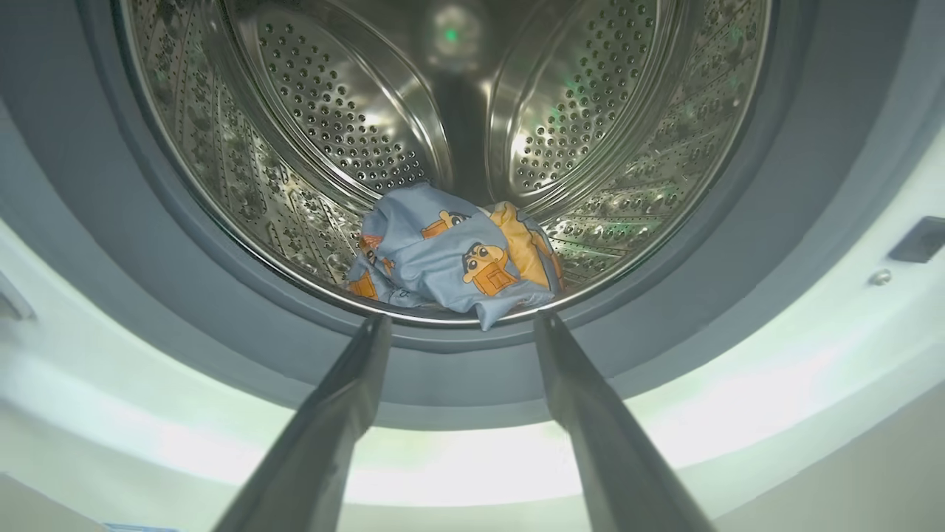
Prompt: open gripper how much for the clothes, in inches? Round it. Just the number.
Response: 4

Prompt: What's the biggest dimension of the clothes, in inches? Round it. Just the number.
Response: 7

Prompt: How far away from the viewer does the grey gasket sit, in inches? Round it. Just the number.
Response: 6

